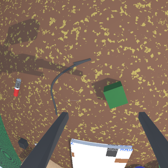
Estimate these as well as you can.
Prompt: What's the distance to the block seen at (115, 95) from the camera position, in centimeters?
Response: 18.3 cm.

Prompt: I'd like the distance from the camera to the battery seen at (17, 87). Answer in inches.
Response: 10.1 in.

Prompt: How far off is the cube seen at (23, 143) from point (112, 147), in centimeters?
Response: 30.1 cm.

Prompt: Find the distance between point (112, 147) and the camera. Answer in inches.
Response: 9.7 in.

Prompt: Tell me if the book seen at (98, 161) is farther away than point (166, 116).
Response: Yes.

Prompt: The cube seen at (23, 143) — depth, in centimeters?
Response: 31.2 cm.

